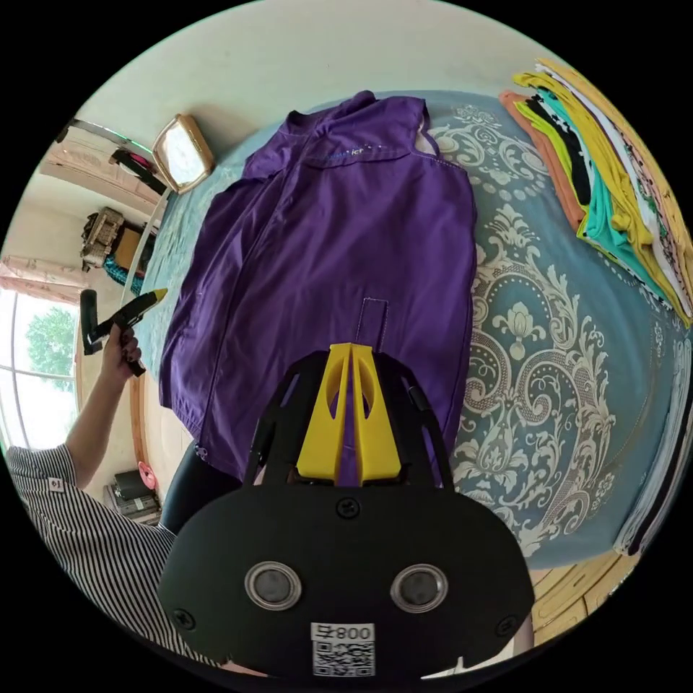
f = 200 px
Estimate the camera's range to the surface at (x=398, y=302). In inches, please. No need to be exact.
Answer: 7in.
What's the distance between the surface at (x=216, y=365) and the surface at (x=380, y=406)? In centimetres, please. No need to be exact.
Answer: 24cm.
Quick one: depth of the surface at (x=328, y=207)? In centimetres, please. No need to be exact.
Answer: 21cm.
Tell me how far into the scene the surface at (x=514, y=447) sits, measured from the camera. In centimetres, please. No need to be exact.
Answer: 13cm.
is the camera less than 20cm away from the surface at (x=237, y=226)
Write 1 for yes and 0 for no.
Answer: 0
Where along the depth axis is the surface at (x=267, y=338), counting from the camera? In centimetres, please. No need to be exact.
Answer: 22cm.
